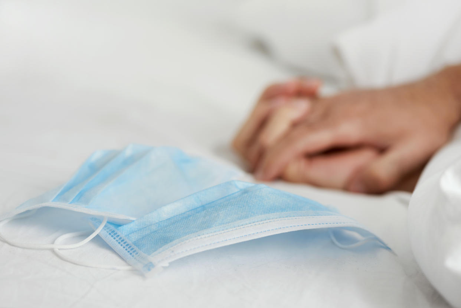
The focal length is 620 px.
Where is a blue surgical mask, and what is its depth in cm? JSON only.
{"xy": [218, 224], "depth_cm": 36.7}
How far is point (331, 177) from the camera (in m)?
0.521
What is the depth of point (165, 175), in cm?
42.6
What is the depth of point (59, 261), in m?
0.356
